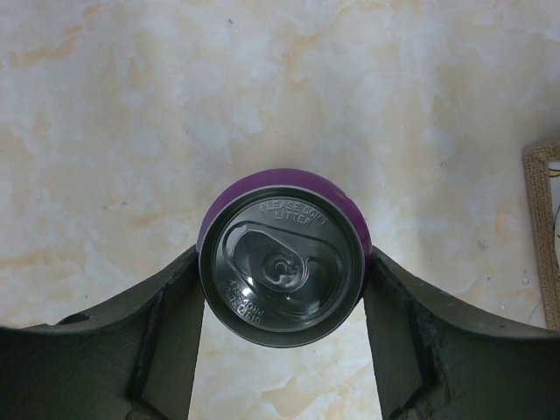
Point 150,175 is at a depth of 9in.
The range from the camera to point 369,302 is 5in.
Measured in 3D, the distance from point 150,175 to point 177,294 is 6in.
Point 431,390 and point 307,244 differ in depth, and the closer of them is point 431,390.
Seen from the camera, point 193,329 lies at a depth of 5in.
Along the camera's viewing axis, point 177,294 is 4in out.
Seen from the camera, point 145,283 lies at a depth of 4in.
